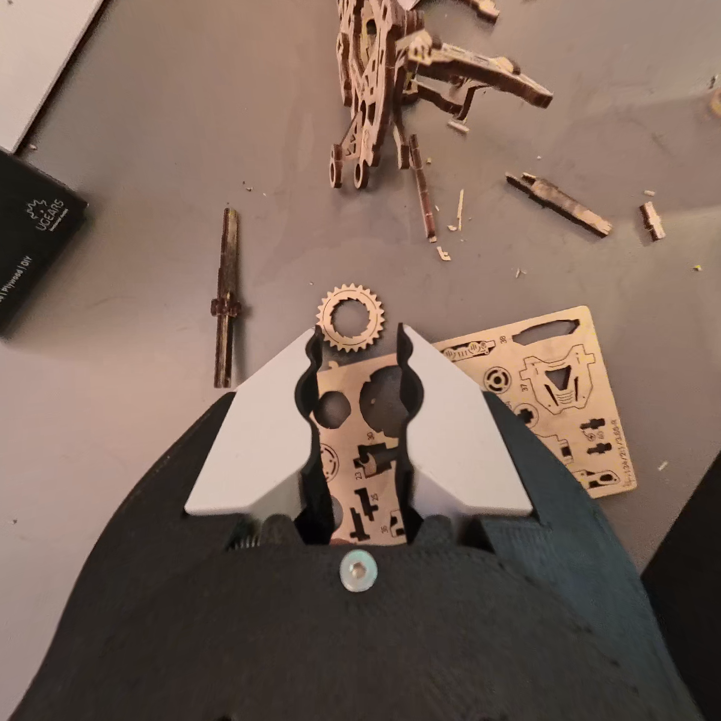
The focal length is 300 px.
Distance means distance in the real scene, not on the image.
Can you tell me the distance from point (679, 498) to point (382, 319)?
0.168m

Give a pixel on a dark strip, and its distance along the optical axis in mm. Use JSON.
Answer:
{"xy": [558, 204], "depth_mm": 147}

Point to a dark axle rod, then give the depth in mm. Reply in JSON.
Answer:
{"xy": [226, 300], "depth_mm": 148}

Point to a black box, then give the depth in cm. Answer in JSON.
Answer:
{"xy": [31, 242], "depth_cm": 14.8}

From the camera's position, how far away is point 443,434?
7.9 centimetres

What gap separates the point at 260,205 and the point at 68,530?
0.203 metres

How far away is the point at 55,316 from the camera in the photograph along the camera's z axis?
16.5cm

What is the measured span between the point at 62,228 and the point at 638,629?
0.248 metres

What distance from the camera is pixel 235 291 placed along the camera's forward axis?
0.508ft

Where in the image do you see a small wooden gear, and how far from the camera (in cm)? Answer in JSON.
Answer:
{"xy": [353, 320], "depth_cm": 15.7}

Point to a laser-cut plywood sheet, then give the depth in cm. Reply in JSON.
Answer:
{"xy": [546, 390], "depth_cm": 14.6}

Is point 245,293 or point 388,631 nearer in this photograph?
point 388,631

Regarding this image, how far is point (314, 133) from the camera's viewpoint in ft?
0.519

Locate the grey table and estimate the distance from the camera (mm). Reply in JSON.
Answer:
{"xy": [156, 156], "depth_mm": 163}

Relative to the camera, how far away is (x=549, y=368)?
146mm

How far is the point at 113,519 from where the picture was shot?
60 mm

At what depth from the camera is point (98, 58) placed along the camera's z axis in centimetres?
16.5

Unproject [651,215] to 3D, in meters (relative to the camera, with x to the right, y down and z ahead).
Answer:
(0.139, -0.069, 0.144)

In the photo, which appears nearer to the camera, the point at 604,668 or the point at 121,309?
the point at 604,668

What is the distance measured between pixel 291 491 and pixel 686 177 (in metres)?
0.225

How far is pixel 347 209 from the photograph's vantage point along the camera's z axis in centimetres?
15.7

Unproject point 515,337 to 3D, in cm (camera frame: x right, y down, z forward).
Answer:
(7.7, -1.2, 15.0)
